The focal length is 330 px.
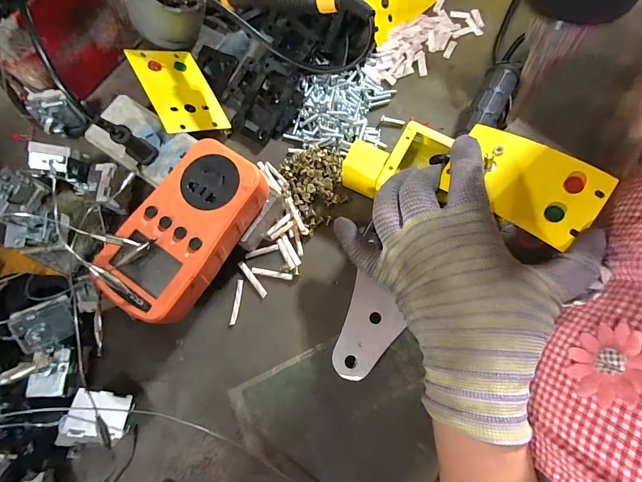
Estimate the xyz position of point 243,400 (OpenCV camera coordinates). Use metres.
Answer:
(-0.060, 0.123, 0.255)

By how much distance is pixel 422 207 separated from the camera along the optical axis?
0.204 metres

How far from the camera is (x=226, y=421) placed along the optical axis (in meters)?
0.249

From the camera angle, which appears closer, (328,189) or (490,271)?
(490,271)

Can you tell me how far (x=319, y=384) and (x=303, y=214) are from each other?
0.460 ft

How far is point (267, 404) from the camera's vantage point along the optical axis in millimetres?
253

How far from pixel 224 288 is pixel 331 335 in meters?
0.099

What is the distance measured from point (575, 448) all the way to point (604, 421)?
20 mm

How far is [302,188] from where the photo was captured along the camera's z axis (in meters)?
0.292

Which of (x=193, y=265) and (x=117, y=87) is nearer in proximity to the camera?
(x=193, y=265)

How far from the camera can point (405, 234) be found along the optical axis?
0.683ft

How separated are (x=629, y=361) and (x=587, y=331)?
1.07 inches

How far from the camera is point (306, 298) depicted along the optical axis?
0.274 metres

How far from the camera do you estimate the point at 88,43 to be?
320 mm

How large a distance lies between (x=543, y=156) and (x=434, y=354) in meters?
0.148

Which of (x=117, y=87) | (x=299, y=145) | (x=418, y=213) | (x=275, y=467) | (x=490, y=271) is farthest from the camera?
(x=117, y=87)

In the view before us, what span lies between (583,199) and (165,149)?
1.026 ft

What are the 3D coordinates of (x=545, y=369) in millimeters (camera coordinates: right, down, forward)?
(127, 73, 181)

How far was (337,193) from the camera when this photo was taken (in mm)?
296

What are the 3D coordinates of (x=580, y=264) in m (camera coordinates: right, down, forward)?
(0.149, 0.013, 0.184)

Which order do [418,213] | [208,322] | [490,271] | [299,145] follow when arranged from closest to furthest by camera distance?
[490,271] → [418,213] → [208,322] → [299,145]

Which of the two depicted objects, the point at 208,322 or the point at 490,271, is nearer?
the point at 490,271

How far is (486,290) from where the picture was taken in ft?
0.569
